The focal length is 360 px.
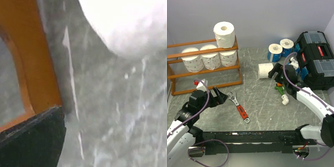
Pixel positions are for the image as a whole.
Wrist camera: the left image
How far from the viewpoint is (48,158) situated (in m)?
0.14

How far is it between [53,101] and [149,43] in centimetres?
16.7

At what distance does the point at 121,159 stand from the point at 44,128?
0.23 m

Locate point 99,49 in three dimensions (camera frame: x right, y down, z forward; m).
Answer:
(0.017, -0.035, 0.378)

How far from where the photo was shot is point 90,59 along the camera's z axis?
1.263ft

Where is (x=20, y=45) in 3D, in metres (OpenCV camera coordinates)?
(-0.061, -0.039, 0.400)

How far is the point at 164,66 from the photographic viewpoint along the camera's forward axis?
323mm

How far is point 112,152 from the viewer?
361 mm

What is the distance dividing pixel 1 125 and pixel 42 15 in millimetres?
142

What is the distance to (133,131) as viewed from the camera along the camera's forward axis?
0.34 m

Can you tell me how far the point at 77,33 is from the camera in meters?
0.40

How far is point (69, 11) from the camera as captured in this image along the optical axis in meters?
0.41

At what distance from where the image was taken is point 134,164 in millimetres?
341

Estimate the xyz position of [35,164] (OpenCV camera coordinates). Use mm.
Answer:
(-15, 27, 132)

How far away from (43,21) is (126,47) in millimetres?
190

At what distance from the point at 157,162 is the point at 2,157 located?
0.24 m

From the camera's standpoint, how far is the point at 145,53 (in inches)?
10.87
